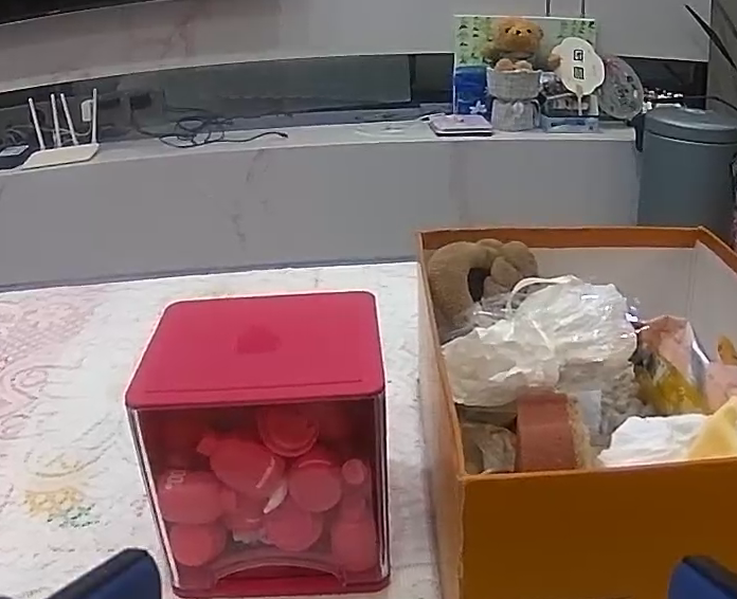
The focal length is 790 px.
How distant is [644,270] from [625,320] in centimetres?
14.2

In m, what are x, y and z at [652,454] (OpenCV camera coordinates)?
(0.134, 0.072, 0.353)

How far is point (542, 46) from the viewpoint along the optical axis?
1.96 m

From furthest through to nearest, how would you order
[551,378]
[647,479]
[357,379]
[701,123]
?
[701,123]
[551,378]
[357,379]
[647,479]

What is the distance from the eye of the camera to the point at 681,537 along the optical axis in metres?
0.28

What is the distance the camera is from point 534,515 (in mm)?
274

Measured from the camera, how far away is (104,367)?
1.974 feet

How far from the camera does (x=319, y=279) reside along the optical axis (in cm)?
75.6

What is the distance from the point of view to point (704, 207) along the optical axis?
1.69m

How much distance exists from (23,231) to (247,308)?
167.8cm

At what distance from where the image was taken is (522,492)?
0.887 ft

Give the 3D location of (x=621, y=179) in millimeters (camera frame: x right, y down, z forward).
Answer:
(619, -305, 1885)

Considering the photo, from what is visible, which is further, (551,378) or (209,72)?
(209,72)

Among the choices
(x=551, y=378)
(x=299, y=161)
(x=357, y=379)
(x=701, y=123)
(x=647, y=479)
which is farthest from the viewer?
(x=299, y=161)

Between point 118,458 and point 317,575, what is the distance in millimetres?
180

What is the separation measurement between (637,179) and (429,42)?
2.090ft

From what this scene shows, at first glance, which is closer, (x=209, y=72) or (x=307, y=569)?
(x=307, y=569)

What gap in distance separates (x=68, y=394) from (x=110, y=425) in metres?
0.07

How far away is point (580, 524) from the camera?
27.6 cm

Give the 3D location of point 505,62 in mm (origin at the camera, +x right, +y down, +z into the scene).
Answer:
(330, -588, 1882)

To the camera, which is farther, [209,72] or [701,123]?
[209,72]

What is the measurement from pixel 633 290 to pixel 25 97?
1890 millimetres

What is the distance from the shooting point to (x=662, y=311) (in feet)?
1.78
